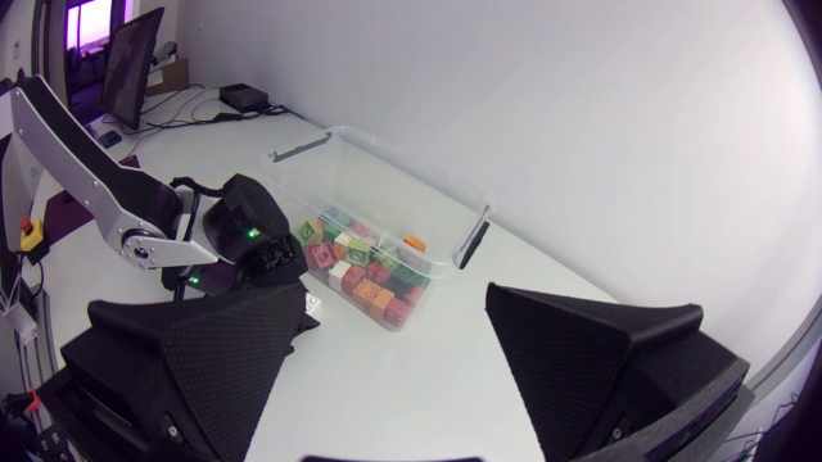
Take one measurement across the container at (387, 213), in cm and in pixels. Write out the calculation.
Actual size ≈ 22.9 cm
Edge pixels: (314, 276), (405, 153)
Size in the image = sqrt((405 - 314)^2 + (276 - 153)^2) = 153 px
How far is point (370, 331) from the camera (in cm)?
38.0
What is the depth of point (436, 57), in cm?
58.2
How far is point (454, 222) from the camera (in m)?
0.433
